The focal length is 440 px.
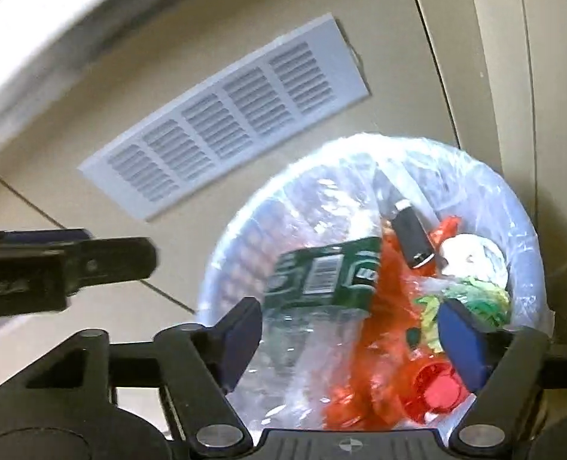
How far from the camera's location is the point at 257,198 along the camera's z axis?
14.49 inches

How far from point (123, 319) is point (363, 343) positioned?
0.33 m

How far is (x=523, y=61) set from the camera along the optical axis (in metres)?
0.27

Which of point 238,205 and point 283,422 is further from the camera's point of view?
point 238,205

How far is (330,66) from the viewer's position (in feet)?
1.02

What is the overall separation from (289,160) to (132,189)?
0.440 ft

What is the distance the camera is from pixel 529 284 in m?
0.23

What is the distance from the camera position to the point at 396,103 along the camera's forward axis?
35.3 centimetres

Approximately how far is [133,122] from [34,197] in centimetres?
11.5

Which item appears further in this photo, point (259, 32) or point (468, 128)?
point (468, 128)

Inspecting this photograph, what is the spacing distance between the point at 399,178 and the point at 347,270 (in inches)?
3.94

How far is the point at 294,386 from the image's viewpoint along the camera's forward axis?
28.3cm

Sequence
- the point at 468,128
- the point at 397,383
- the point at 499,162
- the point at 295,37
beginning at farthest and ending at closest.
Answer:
the point at 499,162 → the point at 468,128 → the point at 295,37 → the point at 397,383

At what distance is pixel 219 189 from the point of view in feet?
1.25

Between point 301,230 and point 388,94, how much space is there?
0.13 meters

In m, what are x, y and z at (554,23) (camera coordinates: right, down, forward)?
(0.153, -0.119, 0.203)

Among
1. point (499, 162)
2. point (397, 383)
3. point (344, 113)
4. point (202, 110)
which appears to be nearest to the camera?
point (397, 383)

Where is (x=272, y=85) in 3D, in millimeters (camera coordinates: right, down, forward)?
(-10, -104, 313)

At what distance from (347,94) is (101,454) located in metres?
0.32

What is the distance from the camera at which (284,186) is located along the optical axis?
366 millimetres

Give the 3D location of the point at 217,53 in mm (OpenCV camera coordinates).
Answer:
(-47, -117, 283)

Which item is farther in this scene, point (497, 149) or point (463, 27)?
point (497, 149)

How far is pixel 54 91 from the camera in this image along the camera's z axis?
0.27 metres
